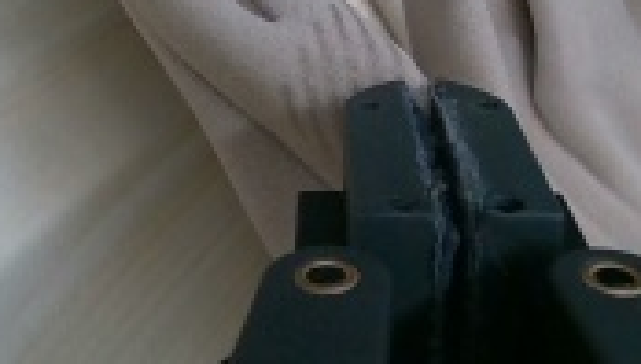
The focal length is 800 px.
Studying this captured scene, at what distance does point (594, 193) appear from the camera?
0.651 feet

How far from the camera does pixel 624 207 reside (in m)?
0.200

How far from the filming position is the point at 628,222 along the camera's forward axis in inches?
7.81

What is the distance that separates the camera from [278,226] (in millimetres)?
146

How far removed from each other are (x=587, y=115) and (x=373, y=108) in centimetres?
10.9

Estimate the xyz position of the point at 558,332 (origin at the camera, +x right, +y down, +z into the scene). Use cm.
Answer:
(2.1, 1.3, 7.1)

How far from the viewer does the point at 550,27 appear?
0.206 meters

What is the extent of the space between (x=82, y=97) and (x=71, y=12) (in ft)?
0.071

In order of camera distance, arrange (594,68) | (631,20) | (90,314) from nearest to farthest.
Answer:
(90,314) < (594,68) < (631,20)

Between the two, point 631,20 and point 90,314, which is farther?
point 631,20

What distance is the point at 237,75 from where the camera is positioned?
0.438ft

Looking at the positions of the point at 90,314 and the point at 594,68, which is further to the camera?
the point at 594,68

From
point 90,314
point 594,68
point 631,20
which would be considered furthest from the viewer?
point 631,20

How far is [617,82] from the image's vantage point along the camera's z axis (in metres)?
0.206

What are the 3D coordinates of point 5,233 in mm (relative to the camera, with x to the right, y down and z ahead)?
(-59, 9, 153)

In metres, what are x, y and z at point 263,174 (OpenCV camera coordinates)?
(-0.010, -0.002, 0.147)

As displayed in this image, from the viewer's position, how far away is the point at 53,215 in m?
0.157

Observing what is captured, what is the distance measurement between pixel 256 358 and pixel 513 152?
0.043 m

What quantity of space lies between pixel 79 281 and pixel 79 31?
5.6 cm

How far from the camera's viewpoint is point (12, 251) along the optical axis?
0.498ft

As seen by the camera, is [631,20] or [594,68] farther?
[631,20]

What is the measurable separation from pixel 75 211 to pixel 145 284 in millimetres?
20
